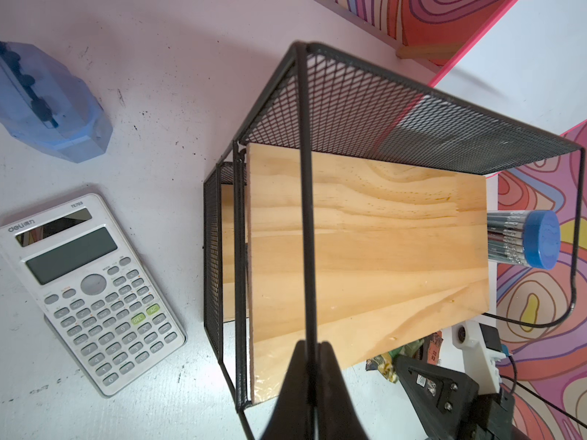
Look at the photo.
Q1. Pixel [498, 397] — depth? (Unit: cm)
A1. ~25.3 centimeters

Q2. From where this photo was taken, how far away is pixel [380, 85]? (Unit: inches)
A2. ~4.0 inches

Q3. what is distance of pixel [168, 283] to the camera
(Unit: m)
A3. ~0.280 meters

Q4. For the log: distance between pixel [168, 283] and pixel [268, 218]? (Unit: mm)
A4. ~188 millimeters

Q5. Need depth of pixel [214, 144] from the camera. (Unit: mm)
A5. ~303 millimeters

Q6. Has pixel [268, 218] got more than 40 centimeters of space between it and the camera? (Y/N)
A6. N

